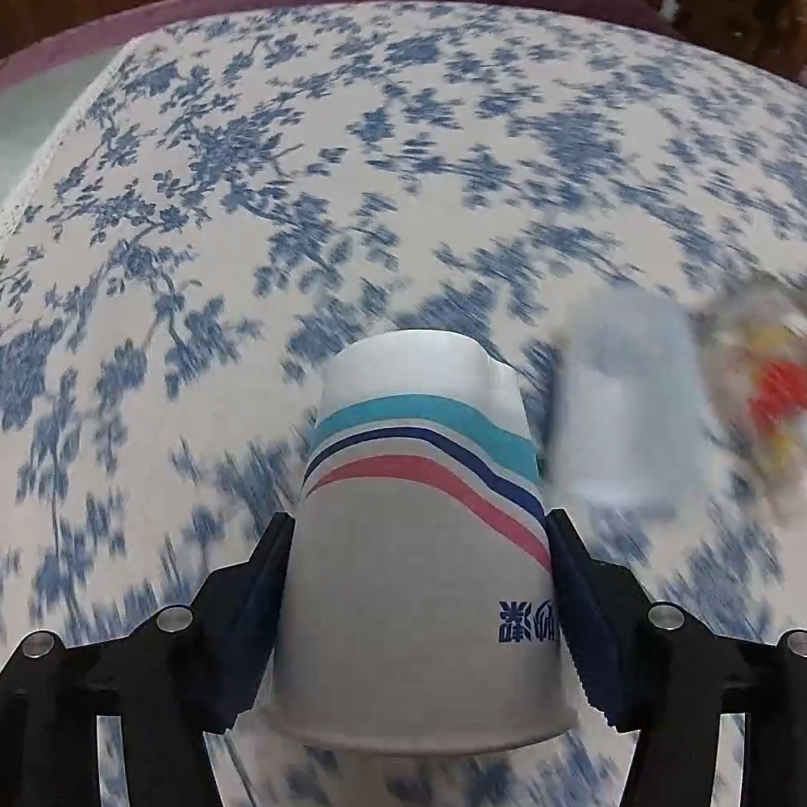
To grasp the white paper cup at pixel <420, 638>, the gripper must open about 5 cm.
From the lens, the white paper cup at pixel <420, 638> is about 8 cm away.
